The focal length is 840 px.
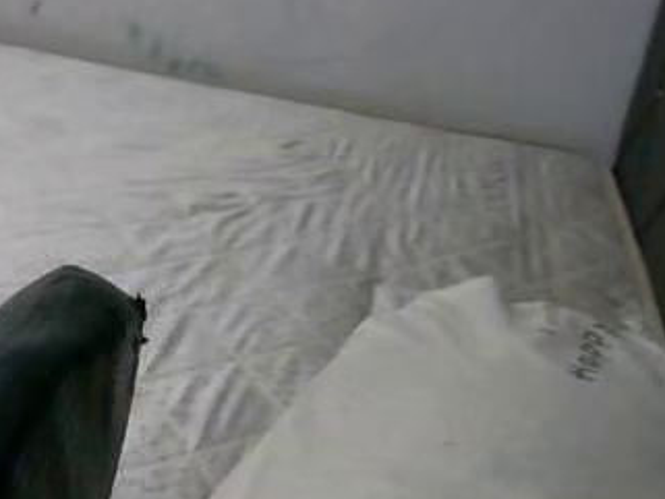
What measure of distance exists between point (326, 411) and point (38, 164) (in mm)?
677

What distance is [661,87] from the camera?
1125 mm

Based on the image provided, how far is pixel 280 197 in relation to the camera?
1080 millimetres

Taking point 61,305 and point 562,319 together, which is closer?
point 61,305

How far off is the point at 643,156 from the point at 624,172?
8.4 centimetres

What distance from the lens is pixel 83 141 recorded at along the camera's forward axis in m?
1.150

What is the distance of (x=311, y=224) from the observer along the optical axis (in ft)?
3.373

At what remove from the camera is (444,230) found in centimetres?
105.5

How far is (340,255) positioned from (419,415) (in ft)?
1.552

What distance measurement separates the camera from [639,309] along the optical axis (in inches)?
37.34

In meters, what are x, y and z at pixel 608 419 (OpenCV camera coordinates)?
(0.170, 0.105, 0.521)

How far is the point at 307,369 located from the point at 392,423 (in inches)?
11.23

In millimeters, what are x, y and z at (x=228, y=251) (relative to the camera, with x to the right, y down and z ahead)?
(-114, 3, 947)

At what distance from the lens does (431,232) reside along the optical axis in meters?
1.045

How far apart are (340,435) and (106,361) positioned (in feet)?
1.405

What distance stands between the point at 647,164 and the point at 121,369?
111.7cm

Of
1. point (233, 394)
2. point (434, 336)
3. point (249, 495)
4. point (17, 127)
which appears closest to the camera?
point (249, 495)

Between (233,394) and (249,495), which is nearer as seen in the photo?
(249,495)

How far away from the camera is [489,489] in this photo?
0.443m

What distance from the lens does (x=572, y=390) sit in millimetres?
541

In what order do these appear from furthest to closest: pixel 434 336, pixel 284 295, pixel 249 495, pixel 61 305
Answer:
pixel 284 295, pixel 434 336, pixel 249 495, pixel 61 305

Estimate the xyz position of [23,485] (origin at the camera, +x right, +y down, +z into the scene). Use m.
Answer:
(-0.024, 0.019, 0.067)

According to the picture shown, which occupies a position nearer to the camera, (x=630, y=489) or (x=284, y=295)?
(x=630, y=489)
